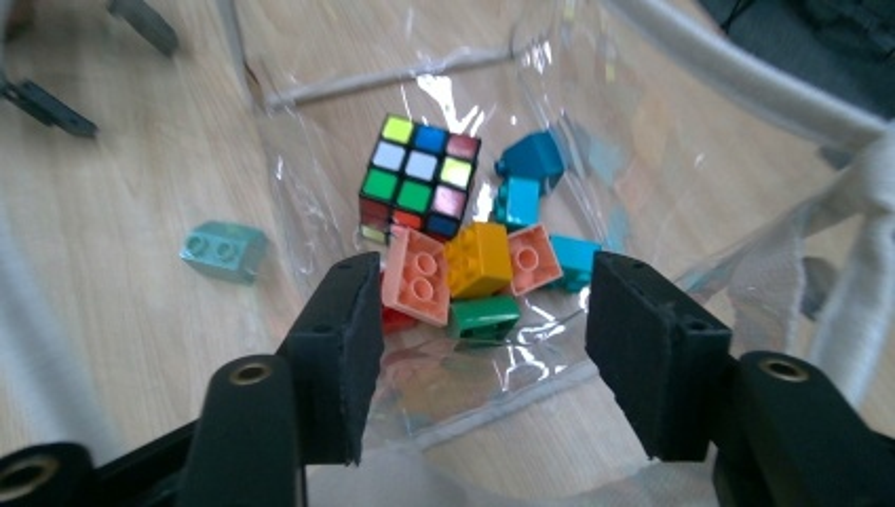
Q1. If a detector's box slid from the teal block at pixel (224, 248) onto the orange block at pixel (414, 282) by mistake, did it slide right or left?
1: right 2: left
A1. 1

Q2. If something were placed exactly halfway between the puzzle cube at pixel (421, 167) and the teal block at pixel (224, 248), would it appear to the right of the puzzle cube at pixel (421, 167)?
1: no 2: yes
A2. 1

